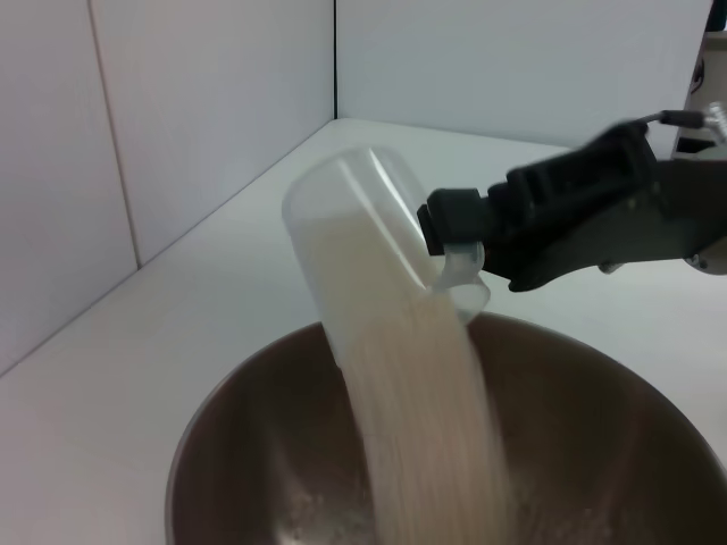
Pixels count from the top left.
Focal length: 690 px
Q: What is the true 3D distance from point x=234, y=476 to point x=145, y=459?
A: 10.5 centimeters
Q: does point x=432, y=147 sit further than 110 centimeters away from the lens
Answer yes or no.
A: no
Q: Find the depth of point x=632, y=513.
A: 33.2 centimeters
